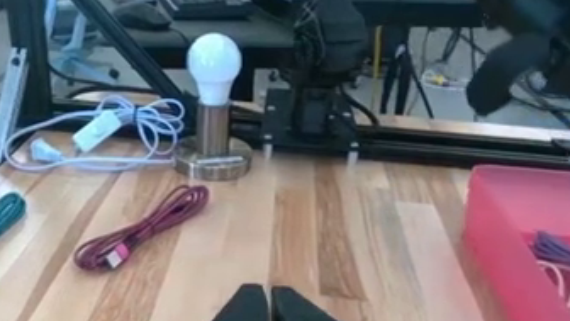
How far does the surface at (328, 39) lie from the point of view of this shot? Approximately 64.8 cm.
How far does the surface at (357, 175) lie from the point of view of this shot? Approximately 67.6 cm.
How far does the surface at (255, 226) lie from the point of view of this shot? Approximately 55.0 cm.
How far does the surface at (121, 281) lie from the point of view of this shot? Approximately 44.5 cm.
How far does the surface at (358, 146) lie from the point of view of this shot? Approximately 71.6 cm.
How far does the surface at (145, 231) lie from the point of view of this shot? Approximately 50.1 cm.
